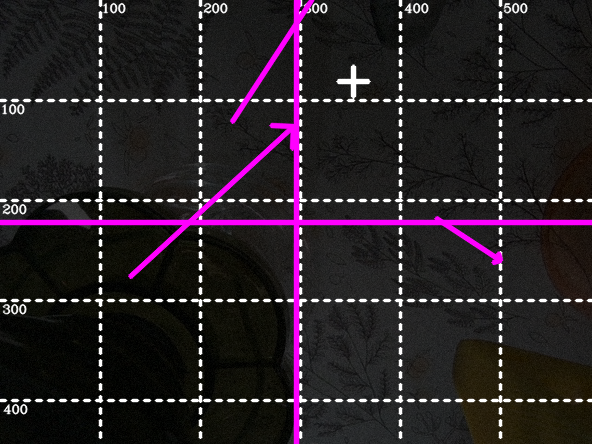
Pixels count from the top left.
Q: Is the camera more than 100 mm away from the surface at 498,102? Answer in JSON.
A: {"result": true}
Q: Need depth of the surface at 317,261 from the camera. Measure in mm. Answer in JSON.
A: {"result_mm": 192}
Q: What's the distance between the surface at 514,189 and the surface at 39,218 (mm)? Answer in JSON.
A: {"result_mm": 195}
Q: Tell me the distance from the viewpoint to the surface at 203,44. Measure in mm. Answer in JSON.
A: {"result_mm": 174}
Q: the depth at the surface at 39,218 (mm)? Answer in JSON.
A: {"result_mm": 89}
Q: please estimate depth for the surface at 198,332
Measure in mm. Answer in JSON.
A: {"result_mm": 92}
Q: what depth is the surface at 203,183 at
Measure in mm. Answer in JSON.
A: {"result_mm": 186}
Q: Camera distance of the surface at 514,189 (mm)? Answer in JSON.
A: {"result_mm": 179}
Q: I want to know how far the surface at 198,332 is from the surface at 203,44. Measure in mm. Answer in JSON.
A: {"result_mm": 142}
